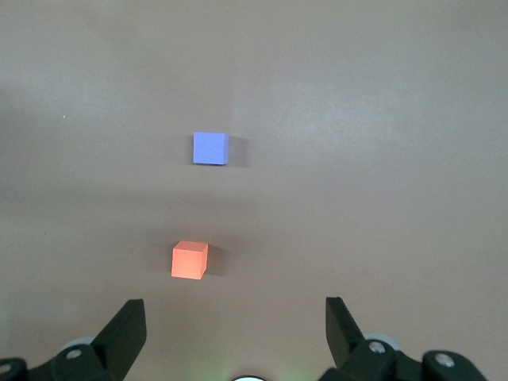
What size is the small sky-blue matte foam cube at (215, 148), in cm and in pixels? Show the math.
True size ≈ 6.6 cm
Endpoints: (194, 147), (228, 149)
Apparent size = √((228 - 194)² + (149 - 147)²) = 34 px
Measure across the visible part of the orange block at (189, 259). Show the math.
True size ≈ 7.7 cm
Endpoints: (187, 278), (191, 242)
Apparent size = √((191 - 187)² + (278 - 242)²) = 36 px
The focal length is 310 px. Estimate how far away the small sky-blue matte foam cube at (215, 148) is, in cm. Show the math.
Depth = focal length × true size / apparent size = 310 × 6.6 / 34 = 60.2 cm
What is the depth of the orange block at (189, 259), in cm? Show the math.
Depth = focal length × true size / apparent size = 310 × 7.7 / 36 = 66.3 cm
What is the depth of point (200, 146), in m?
0.598
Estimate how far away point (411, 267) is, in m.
0.660
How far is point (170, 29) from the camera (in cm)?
63.0
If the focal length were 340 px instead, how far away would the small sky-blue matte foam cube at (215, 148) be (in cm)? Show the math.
Depth = focal length × true size / apparent size = 340 × 6.6 / 34 = 66.0 cm
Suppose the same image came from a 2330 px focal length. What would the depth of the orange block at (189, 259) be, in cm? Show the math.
Depth = focal length × true size / apparent size = 2330 × 7.7 / 36 = 498.4 cm
